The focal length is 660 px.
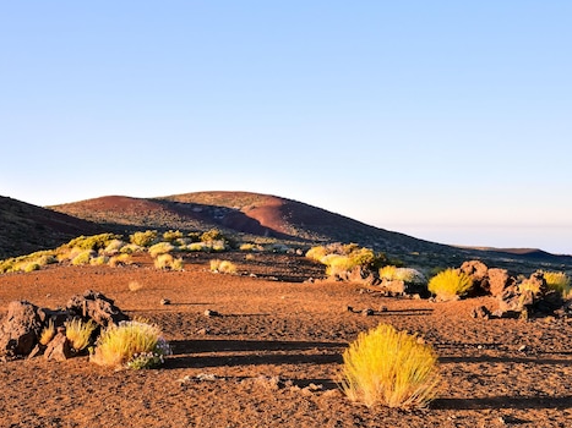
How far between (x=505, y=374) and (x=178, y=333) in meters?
6.26

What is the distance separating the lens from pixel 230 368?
9.65 metres

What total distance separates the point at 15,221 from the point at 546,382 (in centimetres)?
5319

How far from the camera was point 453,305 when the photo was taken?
53.0ft

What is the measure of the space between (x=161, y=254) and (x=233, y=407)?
21.4 metres

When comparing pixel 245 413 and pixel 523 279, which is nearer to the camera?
pixel 245 413

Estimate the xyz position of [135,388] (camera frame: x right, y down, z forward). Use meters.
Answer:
(-1.95, 2.26, 8.56)

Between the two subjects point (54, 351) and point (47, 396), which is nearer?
point (47, 396)

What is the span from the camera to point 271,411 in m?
7.26

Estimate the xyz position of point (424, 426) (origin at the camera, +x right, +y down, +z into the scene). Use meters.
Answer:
(1.39, 2.14, 6.61)

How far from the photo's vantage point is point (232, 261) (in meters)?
27.4

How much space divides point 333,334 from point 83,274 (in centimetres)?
1335

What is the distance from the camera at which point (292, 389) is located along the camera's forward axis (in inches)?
322

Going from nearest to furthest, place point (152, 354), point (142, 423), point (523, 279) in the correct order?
1. point (142, 423)
2. point (152, 354)
3. point (523, 279)

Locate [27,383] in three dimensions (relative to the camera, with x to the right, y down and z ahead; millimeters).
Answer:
(-3527, 2317, 9031)

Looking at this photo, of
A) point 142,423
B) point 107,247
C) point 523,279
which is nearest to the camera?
point 142,423

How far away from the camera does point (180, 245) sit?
3482 centimetres

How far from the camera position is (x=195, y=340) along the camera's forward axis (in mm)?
11863

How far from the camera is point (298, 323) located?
44.8 ft

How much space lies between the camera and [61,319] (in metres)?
11.4

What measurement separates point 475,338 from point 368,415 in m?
5.89

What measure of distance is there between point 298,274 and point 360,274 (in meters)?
3.91

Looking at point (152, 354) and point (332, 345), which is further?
point (332, 345)
